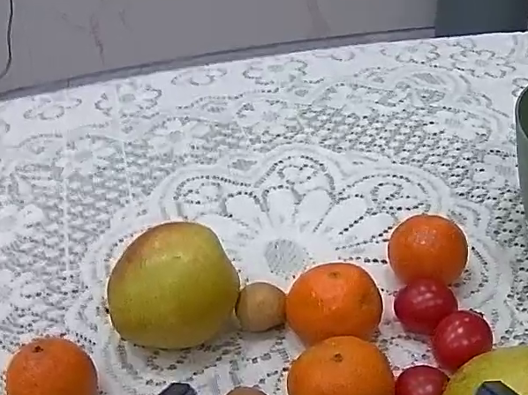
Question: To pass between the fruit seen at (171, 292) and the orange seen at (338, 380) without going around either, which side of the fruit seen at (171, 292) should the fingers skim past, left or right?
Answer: right

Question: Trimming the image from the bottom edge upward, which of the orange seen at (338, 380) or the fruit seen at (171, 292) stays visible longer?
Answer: the fruit

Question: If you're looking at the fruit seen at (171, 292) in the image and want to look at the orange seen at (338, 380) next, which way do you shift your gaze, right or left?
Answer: right

